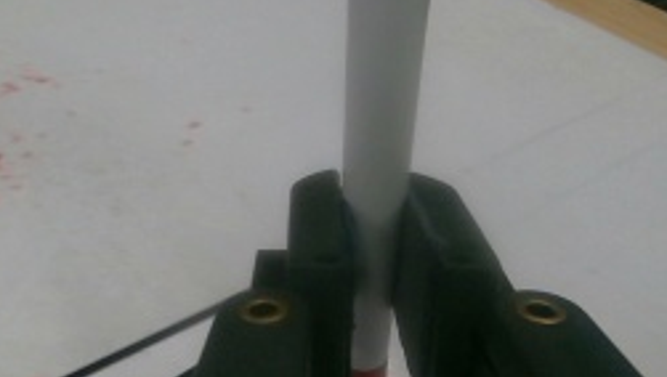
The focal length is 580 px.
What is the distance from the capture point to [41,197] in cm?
20.6

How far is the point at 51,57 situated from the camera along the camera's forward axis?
0.277 metres

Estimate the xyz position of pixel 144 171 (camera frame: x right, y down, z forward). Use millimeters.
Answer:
(-72, -6, 219)

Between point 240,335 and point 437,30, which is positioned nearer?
point 240,335

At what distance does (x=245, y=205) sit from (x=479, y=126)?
0.109 m

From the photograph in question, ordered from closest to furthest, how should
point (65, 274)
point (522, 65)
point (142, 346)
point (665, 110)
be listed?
point (142, 346)
point (65, 274)
point (665, 110)
point (522, 65)

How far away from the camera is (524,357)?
6.4 centimetres

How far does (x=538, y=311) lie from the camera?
0.237ft

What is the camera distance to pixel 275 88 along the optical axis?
0.872ft

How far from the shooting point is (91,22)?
0.304 m

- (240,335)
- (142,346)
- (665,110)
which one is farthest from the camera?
(665,110)

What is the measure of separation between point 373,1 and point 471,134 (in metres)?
0.180

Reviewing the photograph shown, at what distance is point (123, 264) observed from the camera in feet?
0.609

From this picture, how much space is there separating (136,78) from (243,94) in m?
0.051

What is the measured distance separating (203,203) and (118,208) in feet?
0.099

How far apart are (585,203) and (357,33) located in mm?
169

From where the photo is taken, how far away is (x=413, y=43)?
7.9 centimetres

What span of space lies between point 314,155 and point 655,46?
244mm

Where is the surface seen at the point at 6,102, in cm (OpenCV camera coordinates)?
(-14.2, -3.7, 24.8)

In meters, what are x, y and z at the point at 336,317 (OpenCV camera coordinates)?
(0.000, 0.017, 0.078)

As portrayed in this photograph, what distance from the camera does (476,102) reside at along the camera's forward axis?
0.871 ft

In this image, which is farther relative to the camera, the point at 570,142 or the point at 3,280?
the point at 570,142

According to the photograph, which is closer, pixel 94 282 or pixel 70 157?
pixel 94 282
